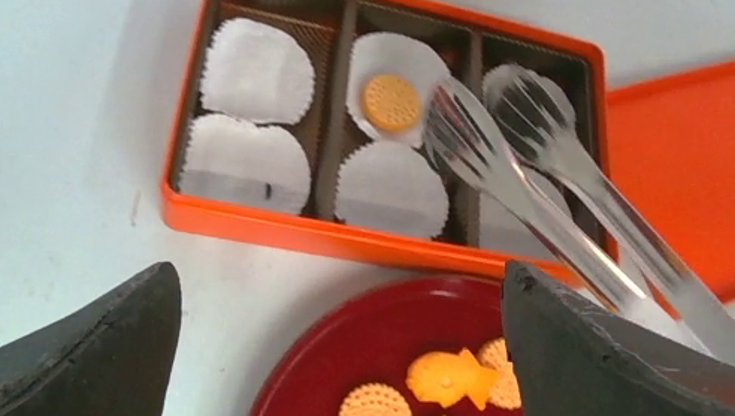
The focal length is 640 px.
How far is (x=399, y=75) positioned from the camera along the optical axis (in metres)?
0.52

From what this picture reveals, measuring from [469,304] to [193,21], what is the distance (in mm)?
302

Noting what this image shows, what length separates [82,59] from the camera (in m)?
0.46

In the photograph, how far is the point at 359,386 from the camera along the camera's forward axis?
16.88 inches

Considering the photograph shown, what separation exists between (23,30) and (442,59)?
321 mm

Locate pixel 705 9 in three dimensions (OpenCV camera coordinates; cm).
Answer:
(35.0, -20.5, 67.0)

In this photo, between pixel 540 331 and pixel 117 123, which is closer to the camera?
pixel 540 331

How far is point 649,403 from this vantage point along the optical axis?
79 mm

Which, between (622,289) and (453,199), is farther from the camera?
(453,199)

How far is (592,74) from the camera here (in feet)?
1.72

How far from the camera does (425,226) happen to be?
0.47m

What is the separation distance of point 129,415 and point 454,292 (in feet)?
1.22

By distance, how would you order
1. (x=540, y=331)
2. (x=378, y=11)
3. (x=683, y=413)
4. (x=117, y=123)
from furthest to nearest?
(x=378, y=11) > (x=117, y=123) > (x=540, y=331) > (x=683, y=413)

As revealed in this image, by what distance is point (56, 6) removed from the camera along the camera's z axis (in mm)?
468

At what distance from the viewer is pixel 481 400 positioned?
435mm

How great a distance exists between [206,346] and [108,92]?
0.644 ft

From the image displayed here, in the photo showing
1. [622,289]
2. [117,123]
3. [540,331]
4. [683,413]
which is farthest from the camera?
[117,123]

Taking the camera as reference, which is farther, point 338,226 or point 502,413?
point 502,413

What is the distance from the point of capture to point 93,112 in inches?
17.62

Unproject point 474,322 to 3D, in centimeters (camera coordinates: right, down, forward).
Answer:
(7.7, 8.3, 47.0)

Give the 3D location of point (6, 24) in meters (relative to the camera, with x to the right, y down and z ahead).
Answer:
(-0.261, -0.132, 0.452)

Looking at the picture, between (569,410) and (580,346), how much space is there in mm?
13

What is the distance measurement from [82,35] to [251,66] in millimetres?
126
